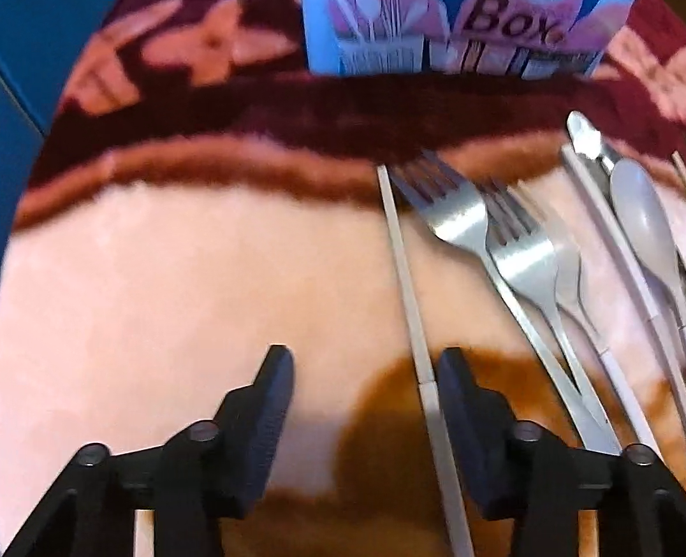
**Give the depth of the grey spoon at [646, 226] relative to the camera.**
13.5 centimeters

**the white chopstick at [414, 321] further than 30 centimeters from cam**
No

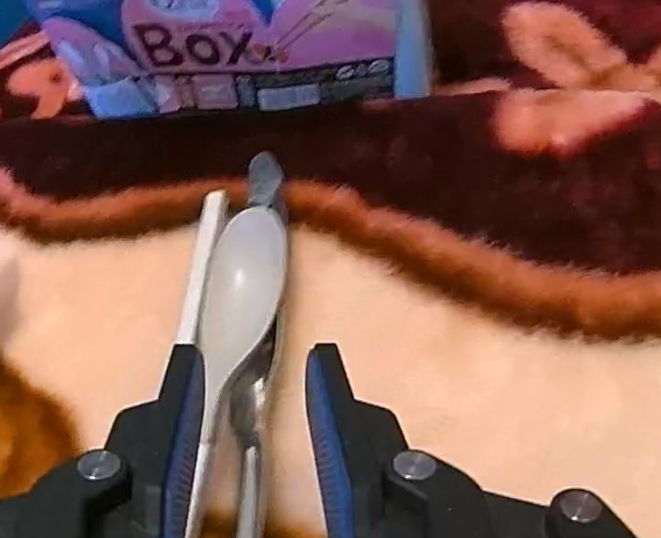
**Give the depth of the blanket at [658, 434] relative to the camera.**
12.8 centimeters

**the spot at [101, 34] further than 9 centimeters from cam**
Yes

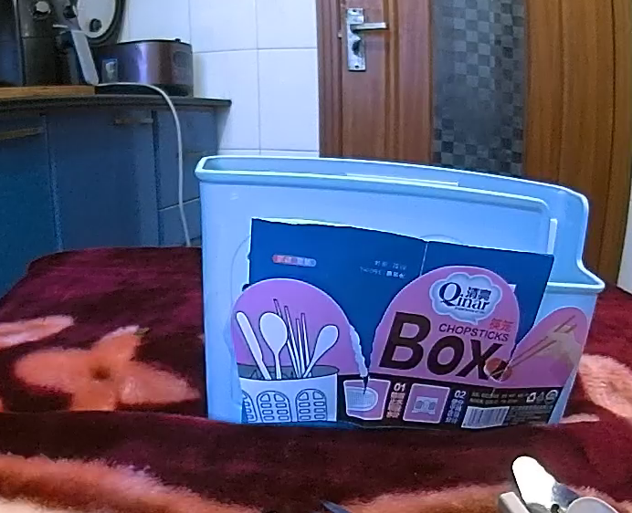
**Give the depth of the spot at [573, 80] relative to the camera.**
136.8 centimeters

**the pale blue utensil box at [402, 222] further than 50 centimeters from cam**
No

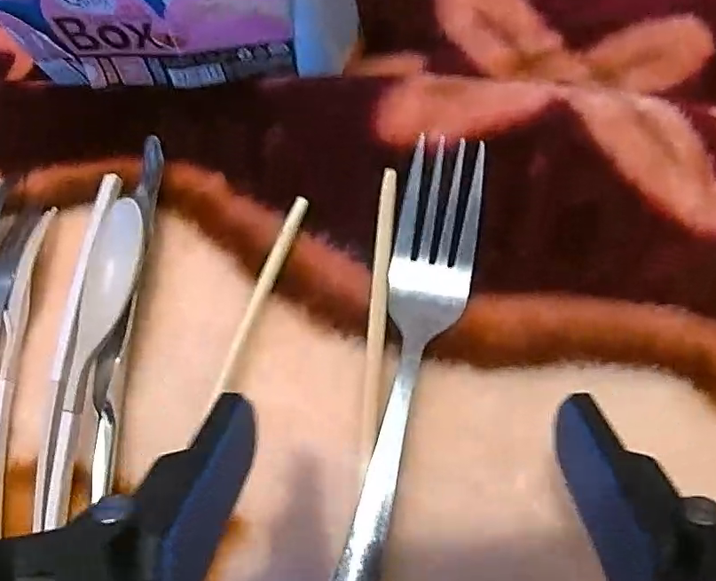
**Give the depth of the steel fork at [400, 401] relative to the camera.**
15.4 centimeters

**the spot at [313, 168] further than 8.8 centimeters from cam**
Yes

